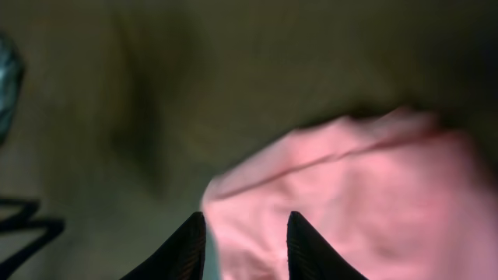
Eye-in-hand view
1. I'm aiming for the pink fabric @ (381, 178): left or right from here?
right
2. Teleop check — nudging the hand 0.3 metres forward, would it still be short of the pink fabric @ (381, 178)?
no
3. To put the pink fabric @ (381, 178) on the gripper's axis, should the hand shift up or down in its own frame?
down
